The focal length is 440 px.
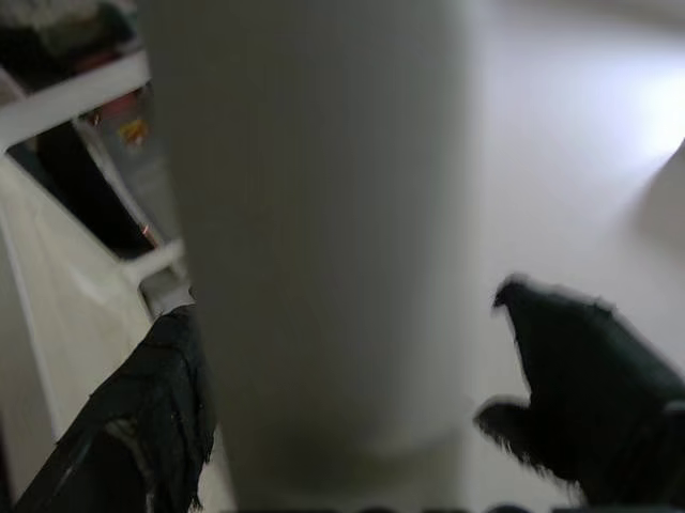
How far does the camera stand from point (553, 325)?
80 millimetres

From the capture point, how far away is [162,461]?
65 mm

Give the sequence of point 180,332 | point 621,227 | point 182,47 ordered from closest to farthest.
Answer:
point 182,47 → point 180,332 → point 621,227

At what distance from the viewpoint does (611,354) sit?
2.66 inches

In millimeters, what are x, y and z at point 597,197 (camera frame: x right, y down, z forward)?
(458, -105, 795)

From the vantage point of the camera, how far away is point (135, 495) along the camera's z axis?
61 millimetres

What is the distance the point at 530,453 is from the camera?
0.08 meters

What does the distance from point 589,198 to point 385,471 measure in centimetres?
86.0

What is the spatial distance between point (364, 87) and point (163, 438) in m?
0.06

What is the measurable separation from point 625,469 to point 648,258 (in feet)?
2.75

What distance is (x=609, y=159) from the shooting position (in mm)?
824

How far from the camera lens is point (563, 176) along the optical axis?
2.643 ft

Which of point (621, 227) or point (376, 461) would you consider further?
point (621, 227)

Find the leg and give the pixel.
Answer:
(320, 245)

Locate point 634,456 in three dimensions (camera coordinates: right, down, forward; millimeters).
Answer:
(41, 29, 62)

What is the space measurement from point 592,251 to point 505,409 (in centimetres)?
77.6

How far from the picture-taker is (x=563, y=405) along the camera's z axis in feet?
0.25

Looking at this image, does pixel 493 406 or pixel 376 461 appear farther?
pixel 493 406
